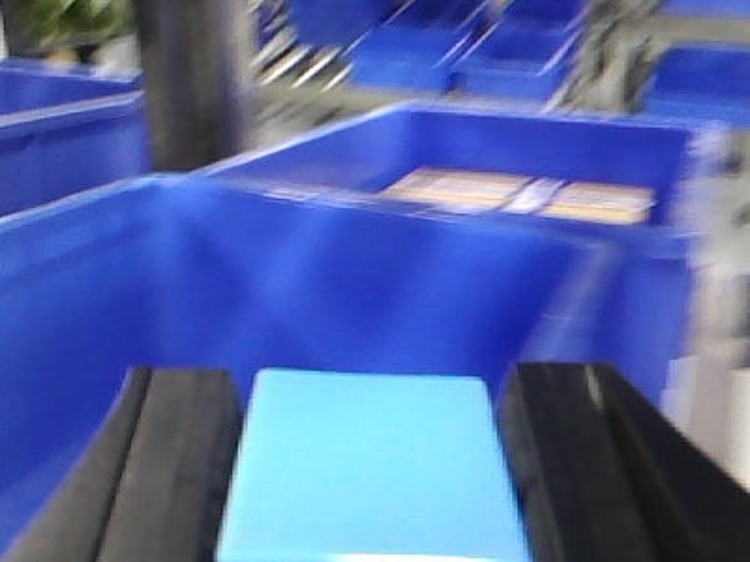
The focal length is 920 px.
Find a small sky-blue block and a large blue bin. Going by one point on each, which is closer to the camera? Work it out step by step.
Small sky-blue block: at (370, 495), depth ≈ 9.1 cm
Large blue bin: at (47, 383), depth ≈ 56.8 cm
Depths: 9.1 < 56.8
Answer: small sky-blue block
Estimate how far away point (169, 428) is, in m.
0.098
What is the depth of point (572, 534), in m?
0.084
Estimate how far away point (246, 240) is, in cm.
63.8
